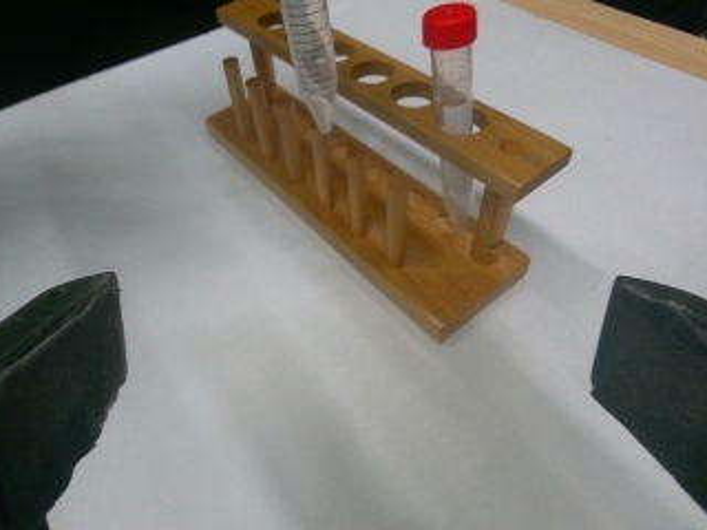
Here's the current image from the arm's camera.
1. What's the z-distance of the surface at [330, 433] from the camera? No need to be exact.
9 in
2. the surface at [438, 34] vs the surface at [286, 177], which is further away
The surface at [286, 177]
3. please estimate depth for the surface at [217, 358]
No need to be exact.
10 in
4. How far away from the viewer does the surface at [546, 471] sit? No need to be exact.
8 in
